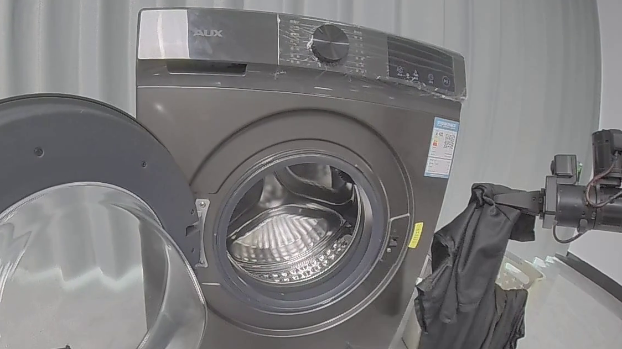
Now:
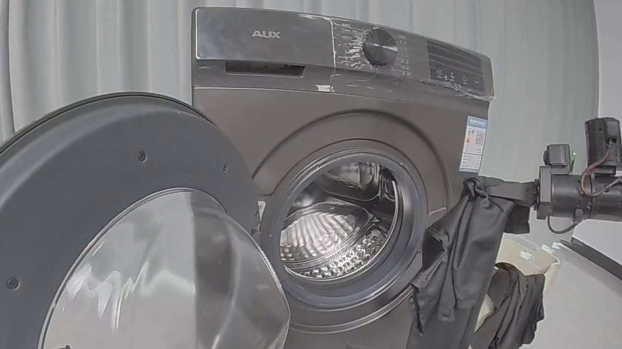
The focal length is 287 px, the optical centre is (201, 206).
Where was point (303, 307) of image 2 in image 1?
[255, 309]
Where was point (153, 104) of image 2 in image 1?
[58, 104]
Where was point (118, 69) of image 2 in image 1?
[96, 68]
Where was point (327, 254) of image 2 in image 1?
[296, 258]
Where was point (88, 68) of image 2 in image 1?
[69, 66]
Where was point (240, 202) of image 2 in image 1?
[168, 200]
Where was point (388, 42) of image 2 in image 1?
[339, 38]
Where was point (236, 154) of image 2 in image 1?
[159, 151]
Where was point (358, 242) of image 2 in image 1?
[329, 247]
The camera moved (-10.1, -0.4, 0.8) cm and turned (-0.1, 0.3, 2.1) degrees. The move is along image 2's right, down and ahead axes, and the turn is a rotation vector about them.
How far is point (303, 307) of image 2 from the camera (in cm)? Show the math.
Same point in image 1: (255, 309)
Lens distortion: too large to triangulate
Estimated depth ≈ 56.3 cm
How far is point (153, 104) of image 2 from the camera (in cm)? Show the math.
Same point in image 1: (58, 104)
Lens distortion: too large to triangulate
Estimated depth ≈ 23.3 cm
